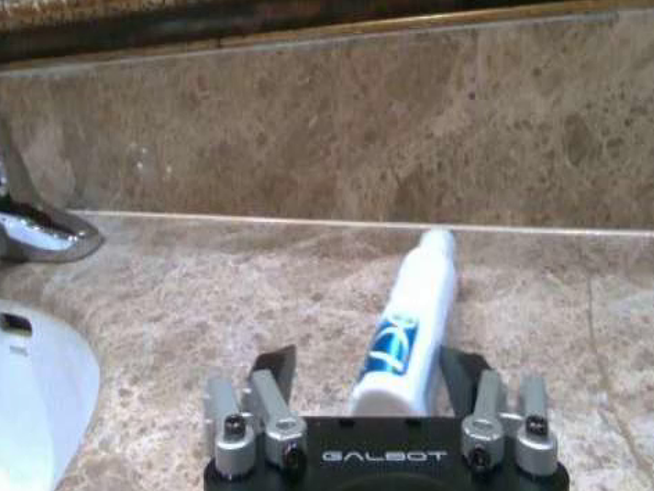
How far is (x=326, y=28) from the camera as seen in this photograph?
14.24 inches

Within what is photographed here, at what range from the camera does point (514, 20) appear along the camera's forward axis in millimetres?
312

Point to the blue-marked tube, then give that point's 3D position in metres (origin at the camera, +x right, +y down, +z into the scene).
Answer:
(409, 326), at (0.041, 0.030, 0.226)

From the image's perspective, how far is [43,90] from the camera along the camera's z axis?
0.485 metres

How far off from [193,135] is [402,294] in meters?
0.273

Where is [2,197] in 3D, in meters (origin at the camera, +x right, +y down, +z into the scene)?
(-0.296, -0.033, 0.420)

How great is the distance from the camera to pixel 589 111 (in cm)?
31.4

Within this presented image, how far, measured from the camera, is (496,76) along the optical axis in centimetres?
32.8

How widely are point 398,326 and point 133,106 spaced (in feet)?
1.136

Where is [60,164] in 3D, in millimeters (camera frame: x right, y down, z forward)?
(-298, -68, 511)

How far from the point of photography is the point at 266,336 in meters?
0.306

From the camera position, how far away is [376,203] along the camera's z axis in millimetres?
394

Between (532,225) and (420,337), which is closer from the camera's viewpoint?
(420,337)

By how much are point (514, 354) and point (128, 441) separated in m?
0.221

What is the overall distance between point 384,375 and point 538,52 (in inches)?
8.79

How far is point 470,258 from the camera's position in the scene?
33.9 centimetres

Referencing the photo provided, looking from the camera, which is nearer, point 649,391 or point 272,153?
point 649,391

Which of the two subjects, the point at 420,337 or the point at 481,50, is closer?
the point at 420,337
